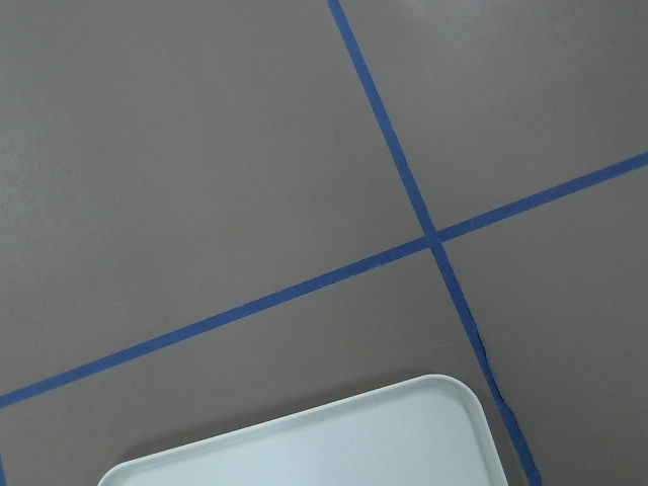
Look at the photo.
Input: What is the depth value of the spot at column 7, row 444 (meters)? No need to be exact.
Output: roughly 0.39 m
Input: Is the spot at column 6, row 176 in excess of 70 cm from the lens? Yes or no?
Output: no
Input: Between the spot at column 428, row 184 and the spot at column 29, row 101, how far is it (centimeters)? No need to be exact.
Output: roughly 38 cm
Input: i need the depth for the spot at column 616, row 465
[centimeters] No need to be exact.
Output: roughly 34 cm
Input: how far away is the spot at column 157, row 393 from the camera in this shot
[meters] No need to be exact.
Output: roughly 0.38 m
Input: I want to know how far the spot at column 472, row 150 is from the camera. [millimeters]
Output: roughly 393 mm
